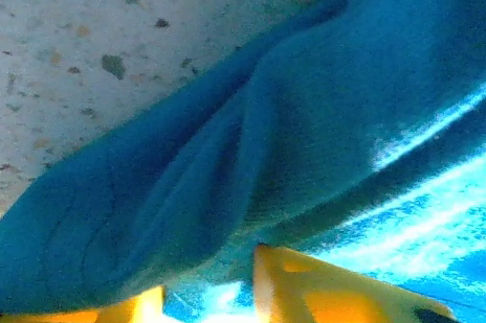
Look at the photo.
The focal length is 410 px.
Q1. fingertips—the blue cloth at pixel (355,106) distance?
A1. 2.2 inches

